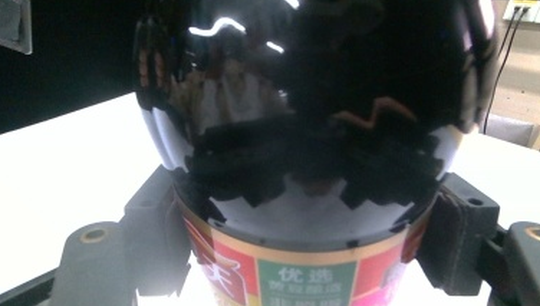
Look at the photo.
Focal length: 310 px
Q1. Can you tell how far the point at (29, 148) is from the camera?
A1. 0.326 m

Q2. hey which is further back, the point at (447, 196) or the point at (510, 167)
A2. the point at (510, 167)

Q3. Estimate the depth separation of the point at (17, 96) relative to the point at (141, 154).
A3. 0.082 m

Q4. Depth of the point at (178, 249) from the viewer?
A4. 0.073 m

